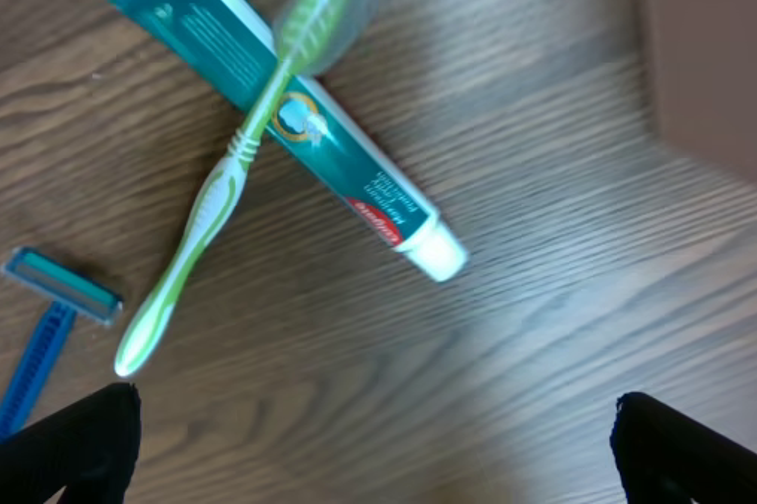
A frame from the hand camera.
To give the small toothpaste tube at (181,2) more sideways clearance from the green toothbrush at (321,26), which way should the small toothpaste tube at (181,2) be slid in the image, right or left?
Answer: Left.
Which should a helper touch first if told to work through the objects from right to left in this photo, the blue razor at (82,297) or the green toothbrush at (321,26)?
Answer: The green toothbrush.
